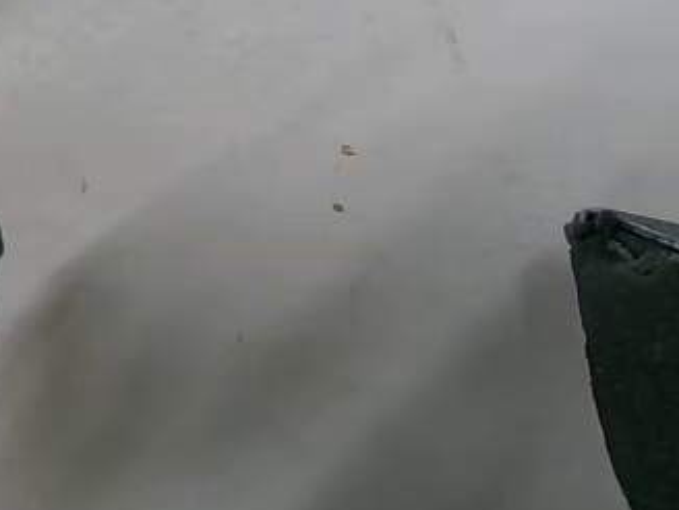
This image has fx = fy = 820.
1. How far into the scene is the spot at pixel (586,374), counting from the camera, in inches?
The spot at pixel (586,374) sits about 4.4 inches away.
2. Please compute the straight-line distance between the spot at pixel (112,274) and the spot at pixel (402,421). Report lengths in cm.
They're about 4.5 centimeters apart.
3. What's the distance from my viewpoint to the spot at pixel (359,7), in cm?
It's 15.0 centimeters away.
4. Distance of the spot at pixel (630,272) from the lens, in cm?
About 9.1 centimeters.
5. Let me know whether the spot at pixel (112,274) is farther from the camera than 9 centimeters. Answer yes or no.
yes
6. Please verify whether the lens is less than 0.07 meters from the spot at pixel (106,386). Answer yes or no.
no
